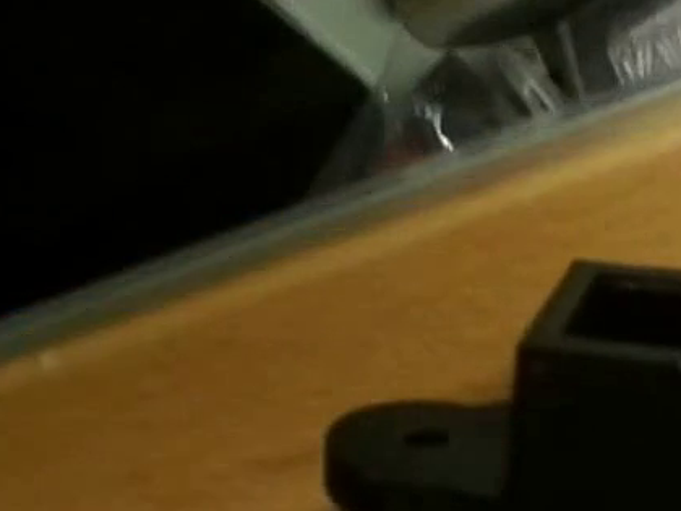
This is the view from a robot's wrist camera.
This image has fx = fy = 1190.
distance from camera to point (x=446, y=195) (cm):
19
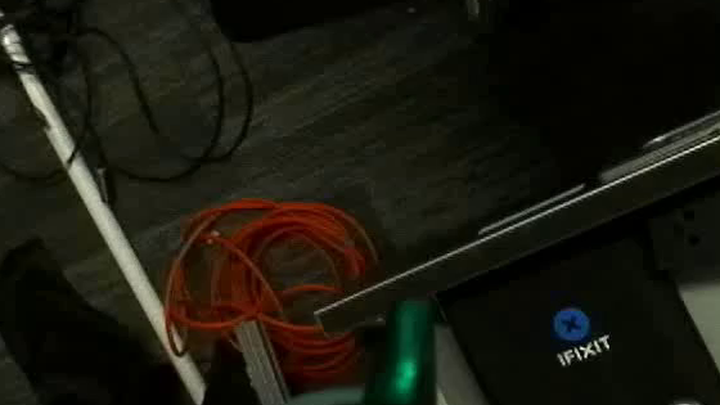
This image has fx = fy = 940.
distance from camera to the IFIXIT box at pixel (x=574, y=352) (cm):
56
